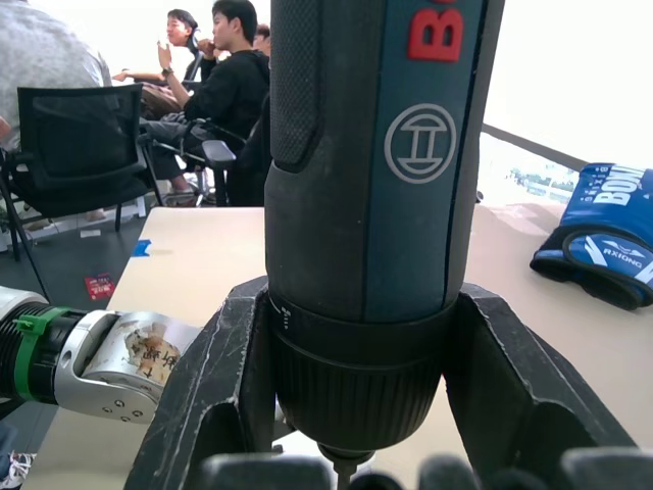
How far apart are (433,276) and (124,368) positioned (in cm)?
21.5

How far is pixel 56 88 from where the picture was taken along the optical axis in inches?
47.28

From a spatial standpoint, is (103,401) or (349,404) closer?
(349,404)

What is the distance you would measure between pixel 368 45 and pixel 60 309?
0.900 feet

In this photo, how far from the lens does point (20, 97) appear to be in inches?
45.45

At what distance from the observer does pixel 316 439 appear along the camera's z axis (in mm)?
83

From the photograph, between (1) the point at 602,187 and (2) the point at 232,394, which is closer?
(2) the point at 232,394

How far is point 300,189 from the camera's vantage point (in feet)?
0.213

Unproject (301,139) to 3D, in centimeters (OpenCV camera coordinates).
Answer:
(-0.4, -1.6, 6.3)

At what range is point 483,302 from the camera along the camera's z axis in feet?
0.246

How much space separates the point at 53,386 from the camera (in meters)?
0.230

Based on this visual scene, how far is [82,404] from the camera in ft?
0.764

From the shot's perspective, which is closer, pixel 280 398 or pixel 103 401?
pixel 280 398

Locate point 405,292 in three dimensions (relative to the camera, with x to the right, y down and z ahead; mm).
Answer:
(13, 8, 67)

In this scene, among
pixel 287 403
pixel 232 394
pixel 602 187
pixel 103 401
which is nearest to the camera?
pixel 232 394

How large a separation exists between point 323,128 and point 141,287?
42.1 centimetres

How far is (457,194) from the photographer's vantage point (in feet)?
0.214

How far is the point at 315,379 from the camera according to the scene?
7.5 centimetres

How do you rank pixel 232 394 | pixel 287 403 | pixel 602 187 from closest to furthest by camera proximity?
1. pixel 232 394
2. pixel 287 403
3. pixel 602 187

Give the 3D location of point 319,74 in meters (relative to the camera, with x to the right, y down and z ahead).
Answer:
(-0.001, -0.025, 0.059)

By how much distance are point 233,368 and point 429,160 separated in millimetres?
43

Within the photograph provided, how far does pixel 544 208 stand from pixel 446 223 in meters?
0.750
